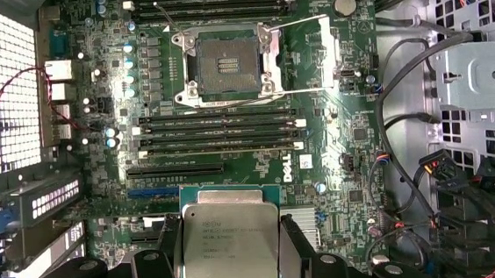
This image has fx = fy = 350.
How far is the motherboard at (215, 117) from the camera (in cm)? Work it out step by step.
Actual size ≈ 28.3 cm
Edge pixels: (75, 117), (373, 117)
Apparent size = 373 − 75 = 298 px
Distance from the camera = focal length × actual size / apparent size = 350 × 28.3 / 298 = 33.2 cm
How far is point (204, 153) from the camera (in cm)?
32.8
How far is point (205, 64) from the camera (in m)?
0.327
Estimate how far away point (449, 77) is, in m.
0.249
